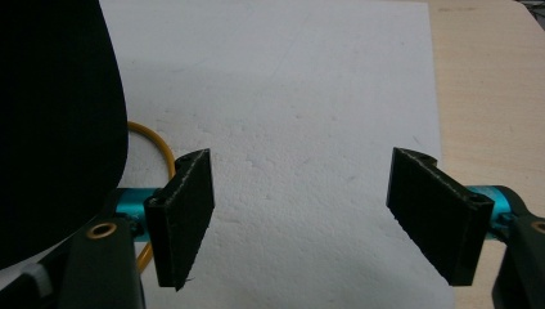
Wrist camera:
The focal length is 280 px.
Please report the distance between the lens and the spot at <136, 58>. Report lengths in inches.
roughly 11.2 in
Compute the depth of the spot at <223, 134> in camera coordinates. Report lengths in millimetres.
roughly 189 mm
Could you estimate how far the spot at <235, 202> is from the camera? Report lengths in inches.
roughly 5.8 in
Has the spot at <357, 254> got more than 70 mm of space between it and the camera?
yes
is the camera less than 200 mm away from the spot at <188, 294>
yes
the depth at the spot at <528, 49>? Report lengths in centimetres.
roughly 26.6 cm
